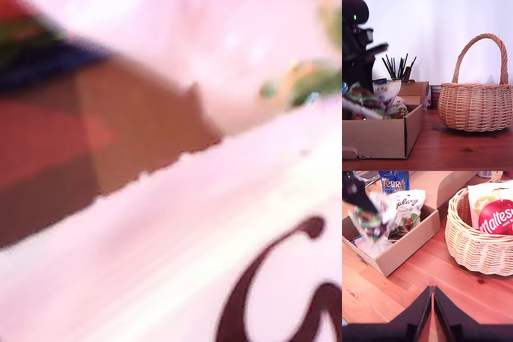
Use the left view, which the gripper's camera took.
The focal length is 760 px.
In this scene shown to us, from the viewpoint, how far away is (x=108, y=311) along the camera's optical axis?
0.106 m

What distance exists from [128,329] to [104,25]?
0.048 m

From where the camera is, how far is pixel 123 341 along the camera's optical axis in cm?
10.2

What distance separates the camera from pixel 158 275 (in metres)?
0.106

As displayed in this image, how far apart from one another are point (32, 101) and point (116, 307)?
4.39 inches

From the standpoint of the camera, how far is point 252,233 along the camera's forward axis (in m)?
0.104

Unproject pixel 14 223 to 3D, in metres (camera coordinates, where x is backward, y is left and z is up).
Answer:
(-0.210, 0.040, -0.014)

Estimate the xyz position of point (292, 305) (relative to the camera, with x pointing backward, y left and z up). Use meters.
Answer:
(-0.097, -0.015, -0.018)

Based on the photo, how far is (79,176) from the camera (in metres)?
0.210

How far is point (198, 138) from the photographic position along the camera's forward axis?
0.208 metres

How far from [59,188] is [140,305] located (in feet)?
0.359

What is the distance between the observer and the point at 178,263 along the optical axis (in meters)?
0.105

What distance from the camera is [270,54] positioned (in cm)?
13.5

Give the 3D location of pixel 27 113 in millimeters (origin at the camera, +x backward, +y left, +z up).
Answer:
(-208, 36, 15)

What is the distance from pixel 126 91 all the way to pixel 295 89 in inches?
3.12

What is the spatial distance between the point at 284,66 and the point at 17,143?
0.095 m

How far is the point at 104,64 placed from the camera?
0.207 meters
